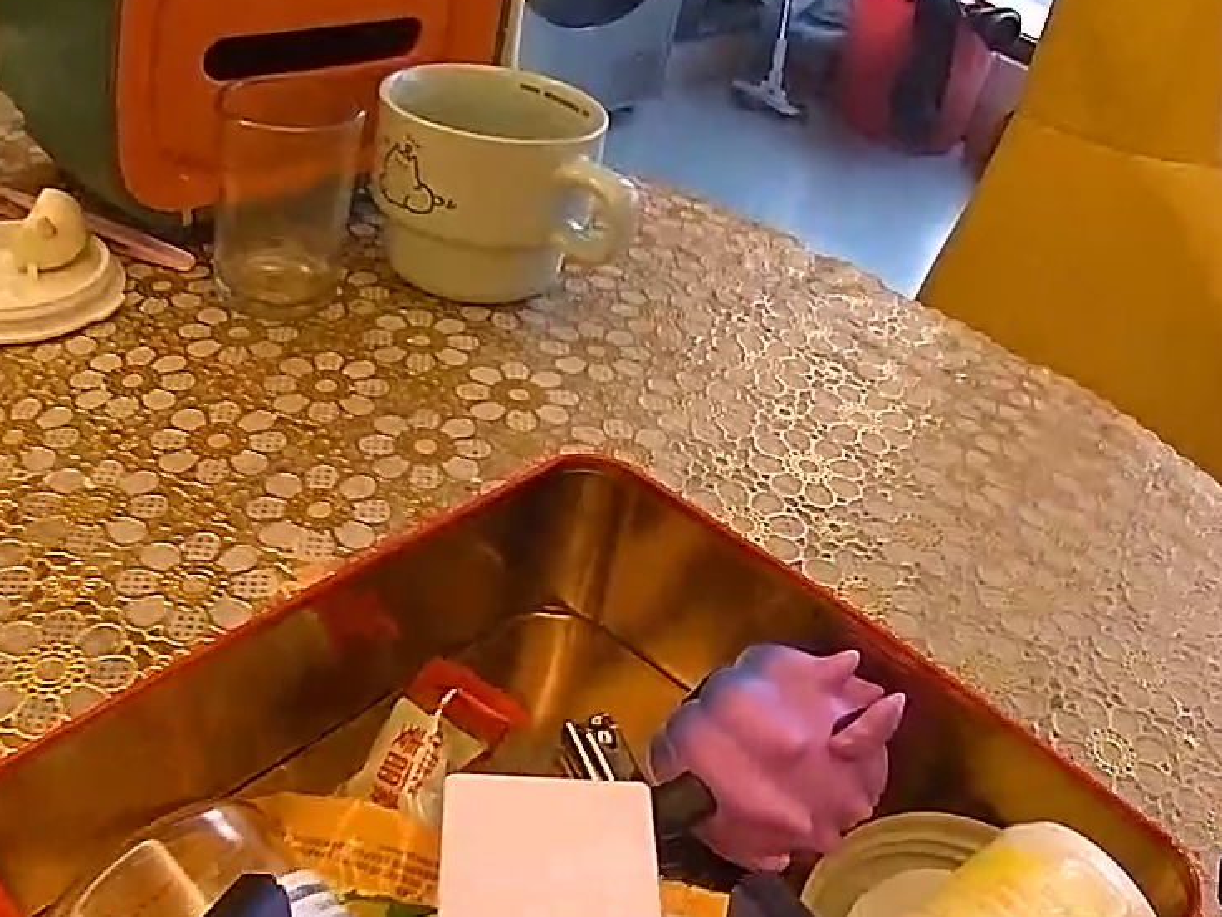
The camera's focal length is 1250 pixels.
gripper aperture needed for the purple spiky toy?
4.9 cm

